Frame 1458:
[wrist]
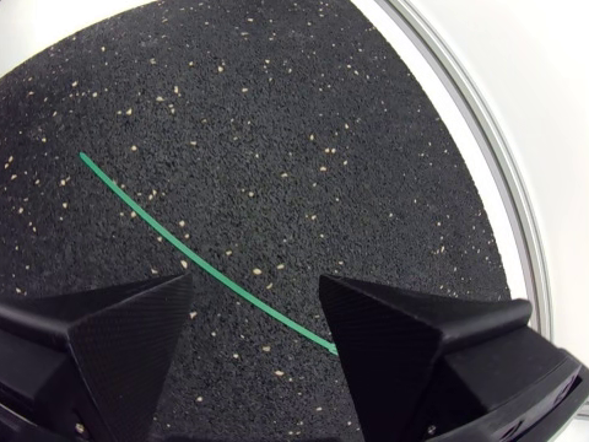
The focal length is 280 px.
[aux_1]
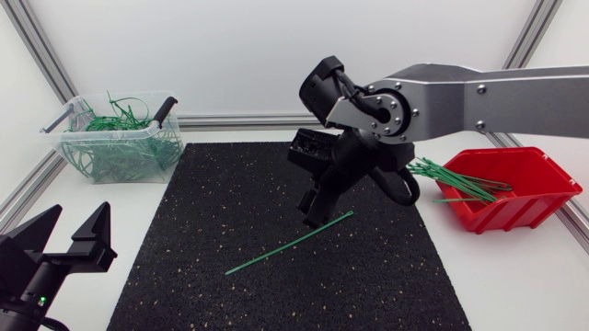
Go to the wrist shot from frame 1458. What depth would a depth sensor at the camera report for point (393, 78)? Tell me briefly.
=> Looks like 31.0 centimeters.
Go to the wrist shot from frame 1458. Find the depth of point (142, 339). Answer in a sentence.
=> I'd estimate 6.4 centimeters.
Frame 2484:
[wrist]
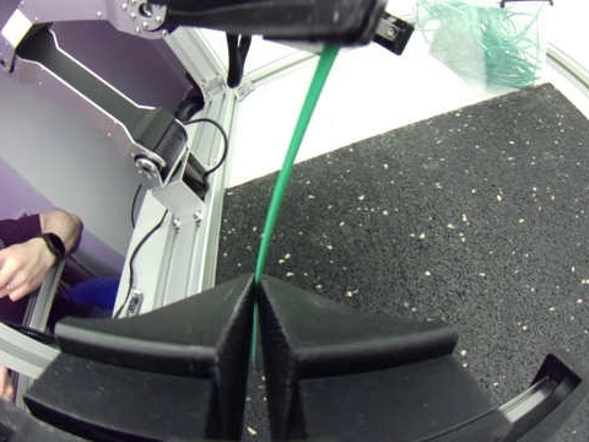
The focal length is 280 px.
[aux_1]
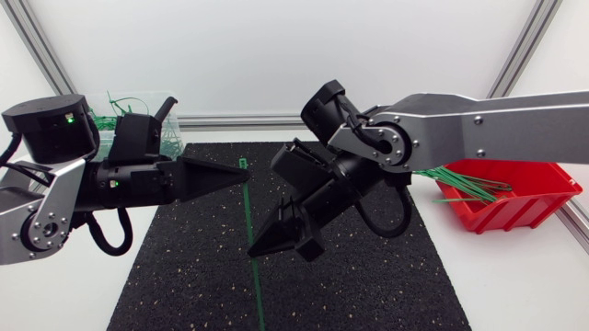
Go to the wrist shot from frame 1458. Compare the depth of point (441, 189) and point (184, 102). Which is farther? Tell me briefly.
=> Looks like point (441, 189).
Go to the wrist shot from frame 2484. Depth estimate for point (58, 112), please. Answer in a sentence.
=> Point (58, 112) sits about 100.0 centimeters away.
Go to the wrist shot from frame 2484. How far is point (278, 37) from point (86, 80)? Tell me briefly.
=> About 33.1 centimeters, straight-line.
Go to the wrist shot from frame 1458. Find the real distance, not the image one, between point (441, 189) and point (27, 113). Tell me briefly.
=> roughly 47.7 centimeters
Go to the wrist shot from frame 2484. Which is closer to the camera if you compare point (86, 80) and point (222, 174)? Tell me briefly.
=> Point (86, 80), it seems.
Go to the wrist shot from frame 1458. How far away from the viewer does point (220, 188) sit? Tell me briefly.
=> Close to 22.6 centimeters.
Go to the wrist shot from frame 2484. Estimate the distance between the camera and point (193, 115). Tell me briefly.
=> About 65.7 centimeters.
